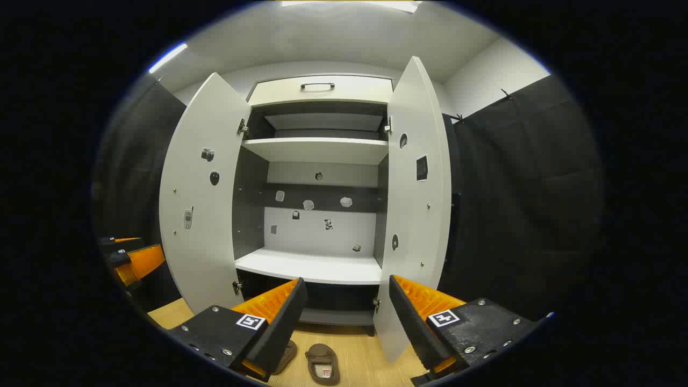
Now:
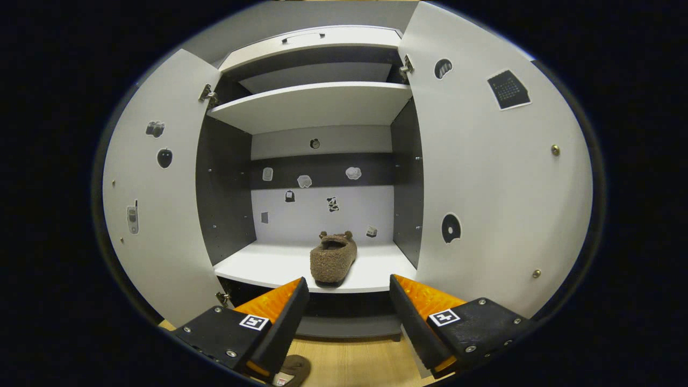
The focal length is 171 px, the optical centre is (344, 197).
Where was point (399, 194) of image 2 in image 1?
[379, 220]
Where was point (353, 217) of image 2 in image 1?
[343, 235]
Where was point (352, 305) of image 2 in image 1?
[337, 300]
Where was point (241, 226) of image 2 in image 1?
[254, 234]
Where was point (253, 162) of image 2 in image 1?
[269, 184]
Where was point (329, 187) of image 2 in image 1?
[327, 211]
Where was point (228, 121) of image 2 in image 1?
[254, 151]
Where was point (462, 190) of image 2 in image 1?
[400, 221]
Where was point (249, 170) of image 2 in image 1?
[265, 190]
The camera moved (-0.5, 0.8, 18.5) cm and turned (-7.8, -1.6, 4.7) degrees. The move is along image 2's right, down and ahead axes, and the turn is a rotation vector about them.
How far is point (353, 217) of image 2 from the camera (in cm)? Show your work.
Same point in image 1: (343, 235)
Lens distortion: small
With the camera's turn undone = (343, 235) rotated by (7.8, 1.6, -4.7) degrees = (350, 211)
Shift in y = 211 − 217 = -6 px, too small to triangulate
Depth ≈ 57.8 cm
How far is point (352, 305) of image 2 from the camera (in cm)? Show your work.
Same point in image 1: (337, 300)
Lens distortion: too large to triangulate
Depth ≈ 45.0 cm
